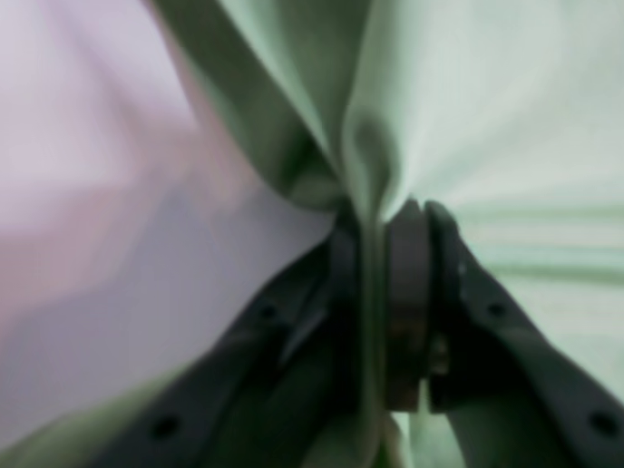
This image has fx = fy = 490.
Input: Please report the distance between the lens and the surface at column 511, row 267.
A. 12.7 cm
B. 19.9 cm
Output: A.
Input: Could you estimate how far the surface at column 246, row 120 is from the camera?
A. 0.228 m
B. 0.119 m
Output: B.
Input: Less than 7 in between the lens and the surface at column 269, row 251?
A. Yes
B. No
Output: A.
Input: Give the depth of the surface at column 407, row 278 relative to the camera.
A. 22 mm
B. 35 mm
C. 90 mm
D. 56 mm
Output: C.
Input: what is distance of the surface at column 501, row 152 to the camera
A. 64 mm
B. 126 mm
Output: B.
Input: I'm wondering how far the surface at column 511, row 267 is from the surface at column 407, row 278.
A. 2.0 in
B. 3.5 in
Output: A.
